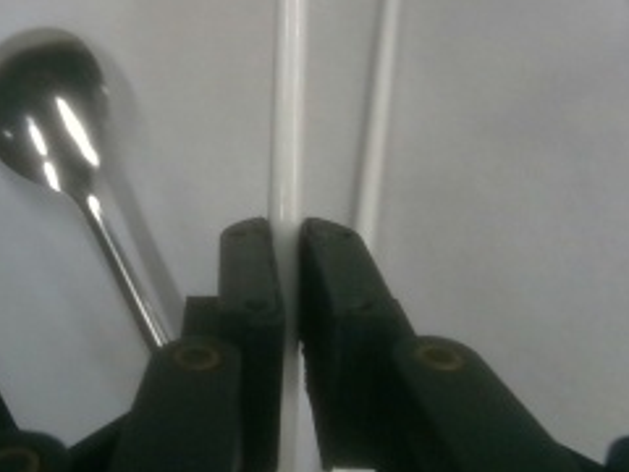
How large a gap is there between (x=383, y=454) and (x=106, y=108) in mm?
122

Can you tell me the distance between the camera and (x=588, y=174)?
181mm

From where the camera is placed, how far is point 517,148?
178 mm

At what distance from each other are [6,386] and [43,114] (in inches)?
3.15

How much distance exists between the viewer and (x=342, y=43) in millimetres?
168

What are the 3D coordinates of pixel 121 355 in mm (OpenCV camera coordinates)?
(-57, 35, 162)

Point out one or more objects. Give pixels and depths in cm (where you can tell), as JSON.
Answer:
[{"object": "white chopstick", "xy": [289, 69]}, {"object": "spoon", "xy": [48, 124], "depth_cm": 14.4}]

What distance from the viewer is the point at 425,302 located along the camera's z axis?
6.90 inches

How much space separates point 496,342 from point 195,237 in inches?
3.73

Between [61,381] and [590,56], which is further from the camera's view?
[590,56]

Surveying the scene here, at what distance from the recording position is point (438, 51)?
0.173 m

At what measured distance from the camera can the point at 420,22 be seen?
17.2 centimetres

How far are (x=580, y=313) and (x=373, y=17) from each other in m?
0.108

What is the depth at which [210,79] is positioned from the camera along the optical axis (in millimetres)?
163

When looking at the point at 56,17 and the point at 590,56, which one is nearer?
the point at 56,17

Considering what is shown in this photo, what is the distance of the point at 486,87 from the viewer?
0.577 feet

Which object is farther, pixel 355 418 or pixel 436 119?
pixel 436 119

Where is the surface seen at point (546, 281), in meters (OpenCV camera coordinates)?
(0.068, 0.014, 0.181)
